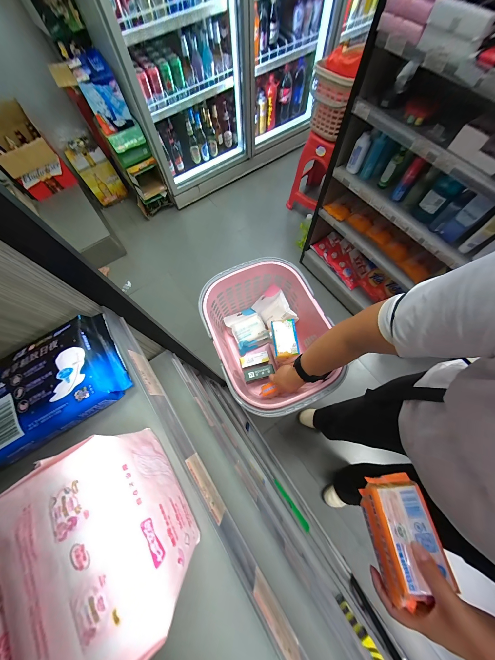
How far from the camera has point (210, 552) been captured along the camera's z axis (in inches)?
6.67

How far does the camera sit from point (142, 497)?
0.425 feet

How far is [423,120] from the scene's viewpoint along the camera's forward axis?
64.5 centimetres

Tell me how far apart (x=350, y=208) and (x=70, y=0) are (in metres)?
1.644

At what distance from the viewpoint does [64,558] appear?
10.7cm

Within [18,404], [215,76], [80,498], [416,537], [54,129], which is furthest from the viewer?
[54,129]

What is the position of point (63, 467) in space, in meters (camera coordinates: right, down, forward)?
(-0.106, 0.079, 0.123)

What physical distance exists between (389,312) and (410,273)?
0.861 meters

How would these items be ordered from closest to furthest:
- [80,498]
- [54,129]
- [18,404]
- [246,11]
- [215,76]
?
[80,498], [18,404], [246,11], [215,76], [54,129]

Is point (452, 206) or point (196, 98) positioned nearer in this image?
point (452, 206)

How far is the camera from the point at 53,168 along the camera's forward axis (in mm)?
1425

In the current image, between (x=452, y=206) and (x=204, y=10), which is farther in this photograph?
(x=204, y=10)

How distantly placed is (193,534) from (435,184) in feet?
3.480

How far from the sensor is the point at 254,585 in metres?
0.164

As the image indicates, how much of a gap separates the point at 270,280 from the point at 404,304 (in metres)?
0.473

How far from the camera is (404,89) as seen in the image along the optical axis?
658 millimetres

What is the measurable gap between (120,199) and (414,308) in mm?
2178

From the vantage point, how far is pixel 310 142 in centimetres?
125.1

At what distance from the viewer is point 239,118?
1.473 meters

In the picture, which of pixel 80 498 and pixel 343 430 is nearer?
pixel 80 498

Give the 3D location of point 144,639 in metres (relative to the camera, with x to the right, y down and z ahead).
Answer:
(-0.048, 0.143, 0.098)

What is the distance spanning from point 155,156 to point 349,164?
1.186 m

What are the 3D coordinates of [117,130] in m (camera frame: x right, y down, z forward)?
(-0.733, -1.127, 1.202)
